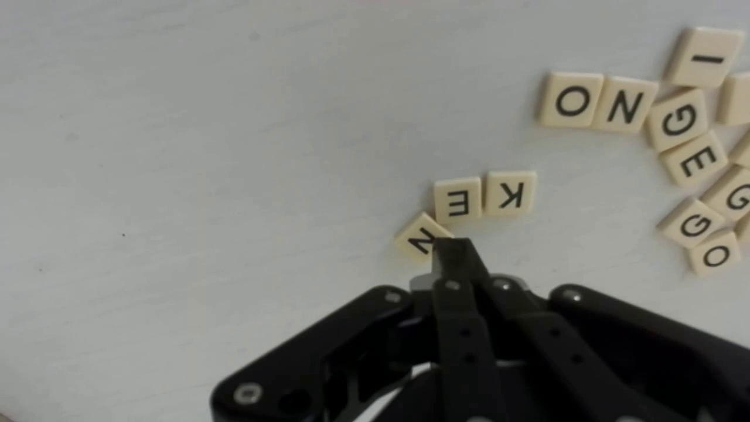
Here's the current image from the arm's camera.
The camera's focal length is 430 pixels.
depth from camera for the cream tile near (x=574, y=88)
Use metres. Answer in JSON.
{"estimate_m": 0.150}

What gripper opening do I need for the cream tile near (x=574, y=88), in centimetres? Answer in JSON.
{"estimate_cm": 1.9}

